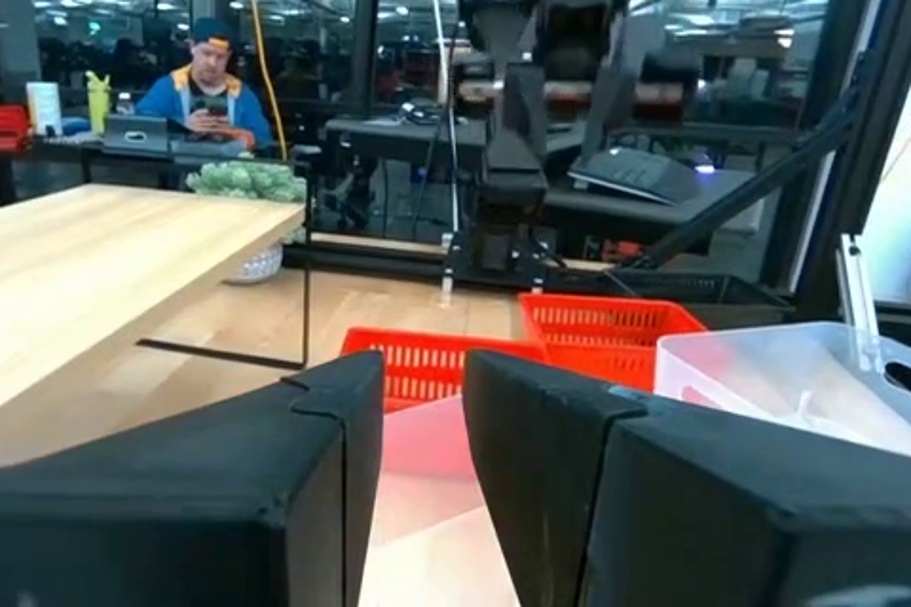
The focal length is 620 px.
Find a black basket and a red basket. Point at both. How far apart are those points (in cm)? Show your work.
Black basket: pixel (725, 302), depth: about 78.6 cm
Red basket: pixel (627, 323), depth: about 64.1 cm
Offset across the image: about 19.0 cm
Depth offset = 78.6 - 64.1 = 14.5 cm
Distance = sqrt(offset across the image^2 + depth offset^2) = sqrt(19.0^2 + 14.5^2) = 23.9 cm
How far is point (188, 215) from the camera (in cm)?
43.9
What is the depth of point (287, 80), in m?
3.058
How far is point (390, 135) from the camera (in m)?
1.195
